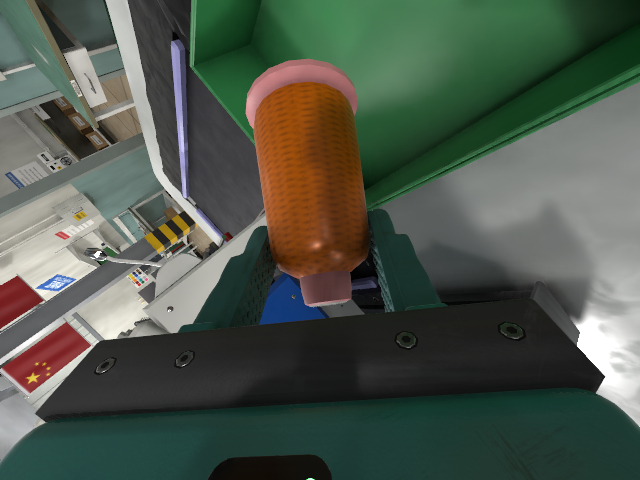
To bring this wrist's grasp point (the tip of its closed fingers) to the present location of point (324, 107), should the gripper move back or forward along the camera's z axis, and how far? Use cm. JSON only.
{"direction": "back", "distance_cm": 2.3}

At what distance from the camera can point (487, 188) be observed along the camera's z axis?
24.1cm

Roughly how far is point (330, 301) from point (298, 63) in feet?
0.373

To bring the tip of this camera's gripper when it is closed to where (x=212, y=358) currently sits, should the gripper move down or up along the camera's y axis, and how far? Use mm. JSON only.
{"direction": "down", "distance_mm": 31}

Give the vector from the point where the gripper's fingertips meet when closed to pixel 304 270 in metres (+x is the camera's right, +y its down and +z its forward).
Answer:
(-0.008, 0.018, -0.029)

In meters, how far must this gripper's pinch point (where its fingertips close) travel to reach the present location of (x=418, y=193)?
0.182

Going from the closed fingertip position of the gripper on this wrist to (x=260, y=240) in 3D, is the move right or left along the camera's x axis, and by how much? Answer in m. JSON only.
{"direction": "left", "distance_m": 0.031}

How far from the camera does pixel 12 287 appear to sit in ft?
11.641

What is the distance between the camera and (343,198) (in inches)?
4.79

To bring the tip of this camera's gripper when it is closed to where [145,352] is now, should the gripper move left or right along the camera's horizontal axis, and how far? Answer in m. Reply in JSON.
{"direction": "left", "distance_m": 0.044}

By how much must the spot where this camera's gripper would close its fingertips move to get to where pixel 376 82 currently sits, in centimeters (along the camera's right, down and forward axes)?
(5.0, -13.7, 8.9)

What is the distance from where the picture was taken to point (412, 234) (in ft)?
1.112

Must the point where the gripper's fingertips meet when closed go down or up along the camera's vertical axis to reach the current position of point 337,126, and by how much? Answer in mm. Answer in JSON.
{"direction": "up", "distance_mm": 51}

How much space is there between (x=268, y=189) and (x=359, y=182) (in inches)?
1.77

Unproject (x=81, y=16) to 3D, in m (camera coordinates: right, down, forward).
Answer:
(-1.619, -1.517, 1.832)

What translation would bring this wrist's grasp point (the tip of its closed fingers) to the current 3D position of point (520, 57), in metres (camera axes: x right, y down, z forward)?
(0.126, -0.112, 0.018)

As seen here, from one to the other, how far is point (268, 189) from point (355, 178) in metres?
0.043

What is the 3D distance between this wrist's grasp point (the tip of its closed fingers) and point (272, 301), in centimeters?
21.1

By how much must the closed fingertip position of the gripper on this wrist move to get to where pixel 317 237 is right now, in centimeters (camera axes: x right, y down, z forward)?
(-0.2, 0.3, -3.7)

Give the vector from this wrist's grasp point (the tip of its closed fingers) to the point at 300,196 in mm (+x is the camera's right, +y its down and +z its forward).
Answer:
(-9, -15, -33)
